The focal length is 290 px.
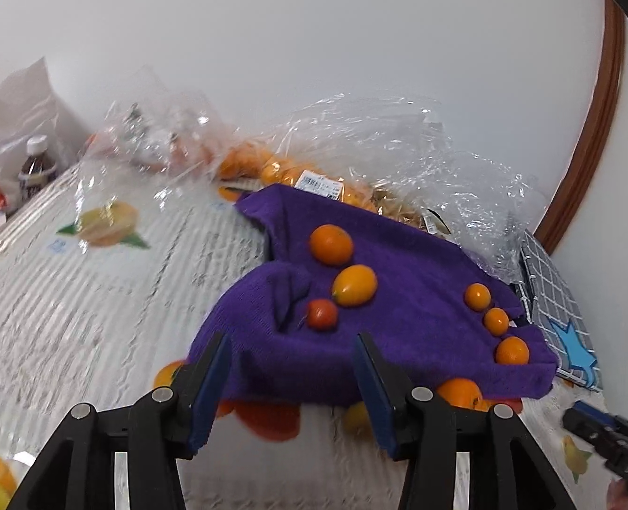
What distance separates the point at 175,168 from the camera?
25.5cm

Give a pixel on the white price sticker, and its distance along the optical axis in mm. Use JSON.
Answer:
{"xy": [314, 182], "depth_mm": 376}

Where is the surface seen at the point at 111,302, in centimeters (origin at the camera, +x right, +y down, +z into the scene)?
(-13.1, 3.0, 15.3)

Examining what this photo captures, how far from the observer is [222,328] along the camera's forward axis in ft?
0.480

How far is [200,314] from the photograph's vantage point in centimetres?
17.8

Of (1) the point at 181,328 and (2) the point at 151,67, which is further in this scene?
(2) the point at 151,67

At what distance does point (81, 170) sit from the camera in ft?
0.600

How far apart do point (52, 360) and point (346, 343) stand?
0.194 meters

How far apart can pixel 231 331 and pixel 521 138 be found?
67.0 centimetres

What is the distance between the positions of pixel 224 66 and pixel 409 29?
307mm

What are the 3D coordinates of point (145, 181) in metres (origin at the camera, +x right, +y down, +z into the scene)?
(-0.158, -0.072, 0.234)

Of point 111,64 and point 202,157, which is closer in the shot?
point 202,157

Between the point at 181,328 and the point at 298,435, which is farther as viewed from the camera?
the point at 181,328

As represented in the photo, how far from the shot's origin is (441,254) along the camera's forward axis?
1.190 ft

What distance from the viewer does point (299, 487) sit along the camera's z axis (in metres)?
0.111

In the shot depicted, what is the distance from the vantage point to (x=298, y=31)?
345 mm

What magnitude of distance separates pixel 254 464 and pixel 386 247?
282 mm

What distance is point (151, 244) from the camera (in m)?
0.209
